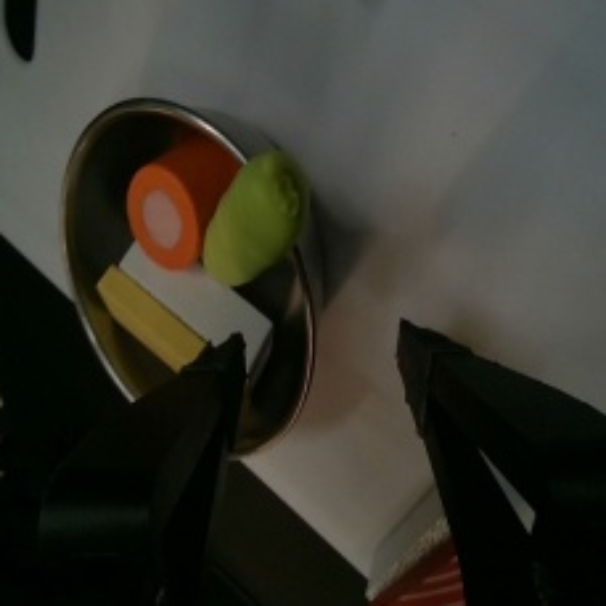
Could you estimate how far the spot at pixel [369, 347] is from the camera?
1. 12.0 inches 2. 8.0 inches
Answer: 2.
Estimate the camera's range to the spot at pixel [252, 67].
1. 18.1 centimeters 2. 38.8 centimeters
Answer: 1.
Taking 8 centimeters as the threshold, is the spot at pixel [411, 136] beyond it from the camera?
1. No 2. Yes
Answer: 2.
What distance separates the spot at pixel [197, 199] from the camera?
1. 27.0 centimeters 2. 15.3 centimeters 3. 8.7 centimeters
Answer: 2.
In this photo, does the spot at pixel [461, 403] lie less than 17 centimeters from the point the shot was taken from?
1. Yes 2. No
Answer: 1.
